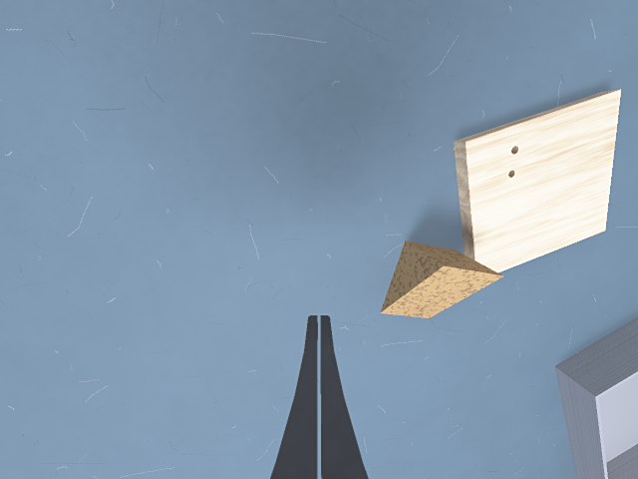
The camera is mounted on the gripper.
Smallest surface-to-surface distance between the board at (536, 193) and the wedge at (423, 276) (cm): 0.6
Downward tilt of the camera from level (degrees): 67
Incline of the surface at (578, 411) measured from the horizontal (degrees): 90
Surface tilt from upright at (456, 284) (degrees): 54
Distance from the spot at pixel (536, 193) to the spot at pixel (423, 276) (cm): 9.7
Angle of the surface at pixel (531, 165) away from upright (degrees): 90
